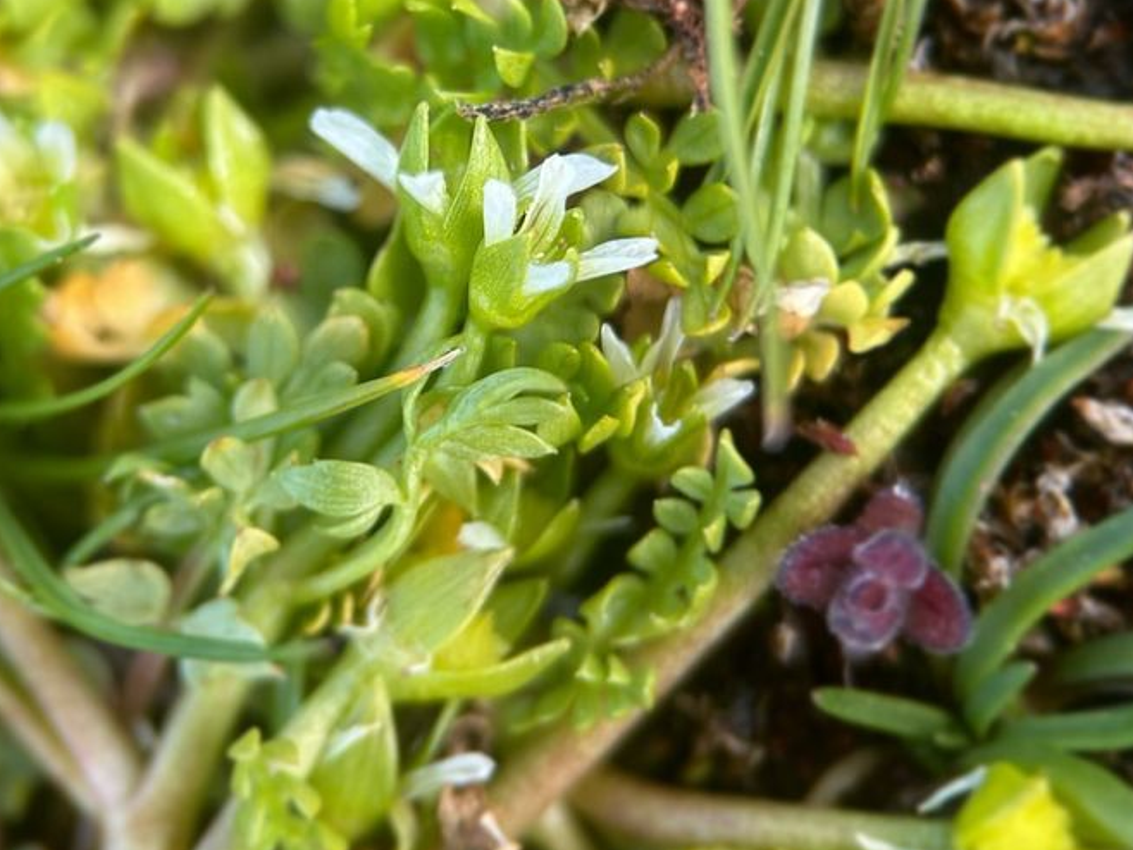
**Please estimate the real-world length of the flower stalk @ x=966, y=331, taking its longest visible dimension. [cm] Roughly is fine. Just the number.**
3

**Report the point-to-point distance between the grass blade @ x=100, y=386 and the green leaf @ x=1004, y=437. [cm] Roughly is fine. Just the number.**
3

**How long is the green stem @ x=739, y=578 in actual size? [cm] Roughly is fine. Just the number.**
2

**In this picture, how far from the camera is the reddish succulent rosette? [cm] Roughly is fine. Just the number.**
8

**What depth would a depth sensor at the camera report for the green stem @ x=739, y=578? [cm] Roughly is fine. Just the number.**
8

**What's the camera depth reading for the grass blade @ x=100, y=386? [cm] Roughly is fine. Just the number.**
8

